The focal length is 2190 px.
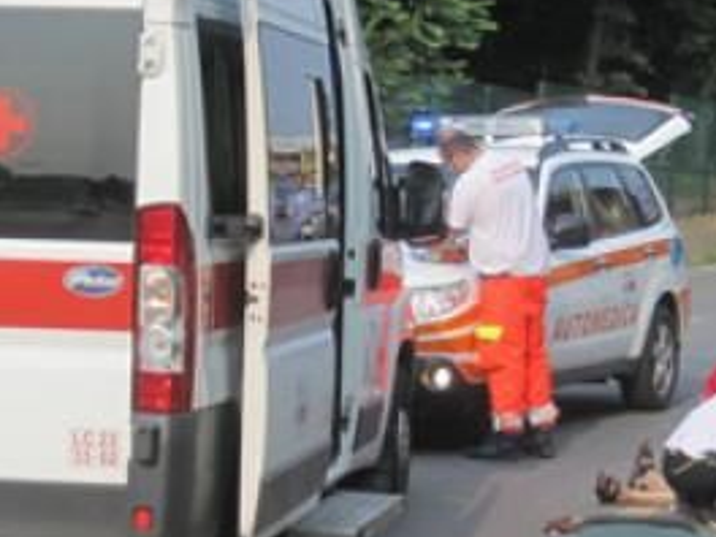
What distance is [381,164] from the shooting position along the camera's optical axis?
387 inches

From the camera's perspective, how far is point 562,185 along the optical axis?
14261 mm

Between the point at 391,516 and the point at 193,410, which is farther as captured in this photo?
the point at 391,516

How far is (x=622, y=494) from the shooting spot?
10953mm

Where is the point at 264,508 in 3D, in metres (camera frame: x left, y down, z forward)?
(0.32, 0.82, 7.49)

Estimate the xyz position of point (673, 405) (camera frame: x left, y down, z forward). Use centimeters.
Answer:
(-229, 99, 1583)

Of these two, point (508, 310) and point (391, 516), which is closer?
point (391, 516)

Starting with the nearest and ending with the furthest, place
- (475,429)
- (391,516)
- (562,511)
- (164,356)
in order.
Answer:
(164,356)
(391,516)
(562,511)
(475,429)

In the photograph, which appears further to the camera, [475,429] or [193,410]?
[475,429]

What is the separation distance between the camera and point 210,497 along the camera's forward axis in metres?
7.09

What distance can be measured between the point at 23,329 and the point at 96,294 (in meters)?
0.27

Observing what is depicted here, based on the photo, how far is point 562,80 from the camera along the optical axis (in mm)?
45147

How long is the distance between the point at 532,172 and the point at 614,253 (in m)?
1.04

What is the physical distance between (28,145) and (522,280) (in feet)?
18.8

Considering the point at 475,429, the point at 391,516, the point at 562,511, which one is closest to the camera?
the point at 391,516

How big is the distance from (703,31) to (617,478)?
120 ft

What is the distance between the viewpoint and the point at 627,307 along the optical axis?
14.8 meters

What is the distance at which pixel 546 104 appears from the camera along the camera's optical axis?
86.8 ft

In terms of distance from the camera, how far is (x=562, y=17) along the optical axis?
4510 centimetres

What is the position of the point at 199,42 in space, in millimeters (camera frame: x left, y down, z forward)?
(512, -731, 7109)

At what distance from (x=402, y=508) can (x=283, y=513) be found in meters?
2.21

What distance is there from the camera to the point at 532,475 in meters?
12.3

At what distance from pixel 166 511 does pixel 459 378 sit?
6.07 m
